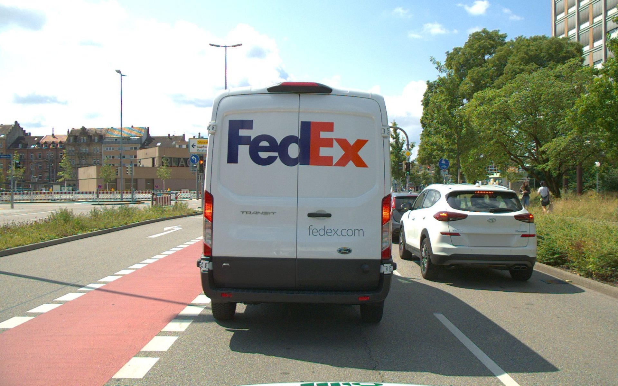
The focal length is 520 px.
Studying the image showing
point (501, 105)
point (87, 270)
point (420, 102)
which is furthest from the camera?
point (420, 102)

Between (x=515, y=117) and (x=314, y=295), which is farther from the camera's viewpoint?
(x=515, y=117)

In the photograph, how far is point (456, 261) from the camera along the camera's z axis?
335 inches

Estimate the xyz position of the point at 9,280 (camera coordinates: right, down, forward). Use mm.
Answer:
(-4836, 1380, 8255)

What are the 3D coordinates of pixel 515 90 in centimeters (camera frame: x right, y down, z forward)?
(1214, -569, 3133)

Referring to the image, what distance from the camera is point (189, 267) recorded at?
1003cm

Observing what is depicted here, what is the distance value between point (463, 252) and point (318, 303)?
164 inches

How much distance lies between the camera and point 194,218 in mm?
24943

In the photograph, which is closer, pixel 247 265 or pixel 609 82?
pixel 247 265

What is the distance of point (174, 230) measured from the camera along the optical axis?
59.1 feet

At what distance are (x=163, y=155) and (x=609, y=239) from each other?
7643cm

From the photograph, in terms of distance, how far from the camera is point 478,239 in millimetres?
8404

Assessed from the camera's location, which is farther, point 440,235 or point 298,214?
point 440,235

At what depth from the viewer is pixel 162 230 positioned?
1841 centimetres

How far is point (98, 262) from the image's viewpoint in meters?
10.5

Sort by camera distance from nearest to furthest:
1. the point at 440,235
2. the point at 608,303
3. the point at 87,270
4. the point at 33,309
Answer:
1. the point at 33,309
2. the point at 608,303
3. the point at 440,235
4. the point at 87,270

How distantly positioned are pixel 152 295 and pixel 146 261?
11.3 feet

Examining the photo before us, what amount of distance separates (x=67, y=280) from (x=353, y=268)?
557 cm

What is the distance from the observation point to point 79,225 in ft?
52.5

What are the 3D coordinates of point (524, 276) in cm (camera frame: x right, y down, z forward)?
(369, 145, 912)

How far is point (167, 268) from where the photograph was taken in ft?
32.5

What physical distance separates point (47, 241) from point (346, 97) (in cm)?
1066

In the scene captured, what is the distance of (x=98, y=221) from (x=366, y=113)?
1455 cm
